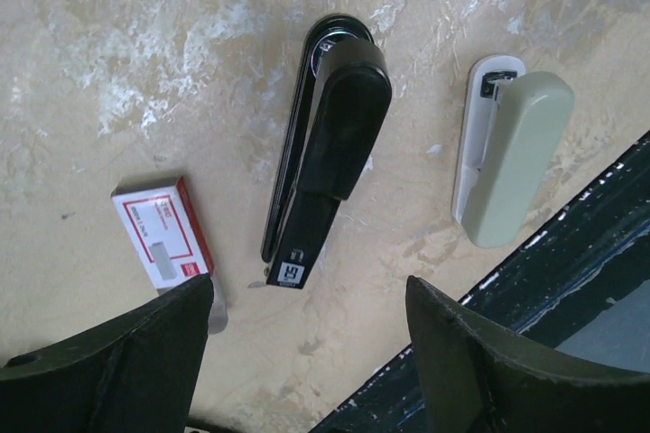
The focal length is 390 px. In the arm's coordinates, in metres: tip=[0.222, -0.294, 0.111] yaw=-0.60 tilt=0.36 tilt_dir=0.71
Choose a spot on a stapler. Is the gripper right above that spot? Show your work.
Stapler: pixel (344, 90)
Spot straight below the gripper: (303, 220)
Error right in the picture: about 0.016 m
Error up in the picture: about 0.065 m
Picture right, in the arm's axes = (cos(yaw), sin(yaw)) = (cos(-0.60), sin(-0.60)) = (0.825, -0.565)
Picture up, in the arm's axes = (-sin(yaw), cos(yaw)) = (0.565, 0.825)
Move = error right * picture right + error up * picture up = 0.016 * (0.825, -0.565) + 0.065 * (0.565, 0.825) = (0.050, 0.045) m
Goal = tip + move = (0.222, -0.294) + (0.050, 0.045) = (0.272, -0.249) m
Length of the move = sqrt(0.050^2 + 0.045^2) = 0.067 m
Lined up (within 0.02 m)? 0.067 >= 0.02, so no
